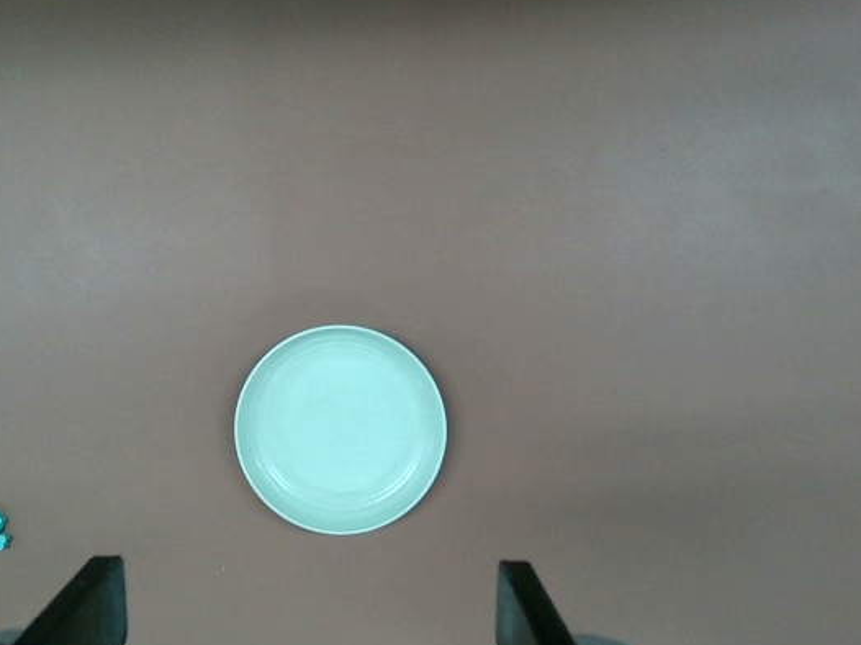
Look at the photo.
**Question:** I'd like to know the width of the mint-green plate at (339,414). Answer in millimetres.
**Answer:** Around 199 mm, I'd say.

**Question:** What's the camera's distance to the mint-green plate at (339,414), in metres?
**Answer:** It's about 0.612 m away.

